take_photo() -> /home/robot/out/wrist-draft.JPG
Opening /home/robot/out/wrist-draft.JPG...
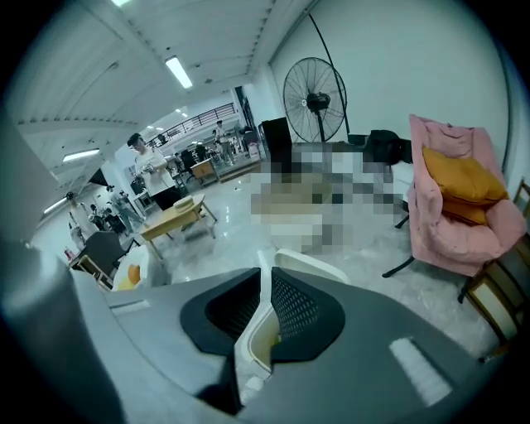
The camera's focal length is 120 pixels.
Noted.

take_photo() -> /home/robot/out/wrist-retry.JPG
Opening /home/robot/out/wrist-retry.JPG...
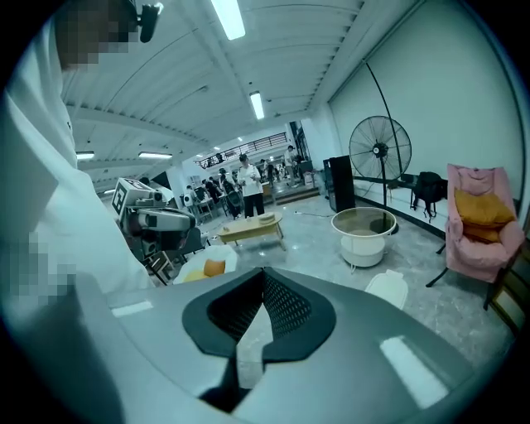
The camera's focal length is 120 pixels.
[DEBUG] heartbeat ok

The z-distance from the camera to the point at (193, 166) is 4.81 metres.
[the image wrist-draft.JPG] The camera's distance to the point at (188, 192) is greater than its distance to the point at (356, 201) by 2.93 metres.
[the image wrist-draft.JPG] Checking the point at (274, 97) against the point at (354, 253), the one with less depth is the point at (354, 253).
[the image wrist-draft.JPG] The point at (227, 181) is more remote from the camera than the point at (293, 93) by 2.61 metres.
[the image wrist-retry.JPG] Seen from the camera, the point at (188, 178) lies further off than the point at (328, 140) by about 1.81 metres.
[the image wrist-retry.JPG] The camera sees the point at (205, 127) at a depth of 3.11 metres.
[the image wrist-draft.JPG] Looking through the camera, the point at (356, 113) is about 1.11 metres away.
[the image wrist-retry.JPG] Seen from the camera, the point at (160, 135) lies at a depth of 2.43 metres.
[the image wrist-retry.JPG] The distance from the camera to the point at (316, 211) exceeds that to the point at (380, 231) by 1.68 metres.
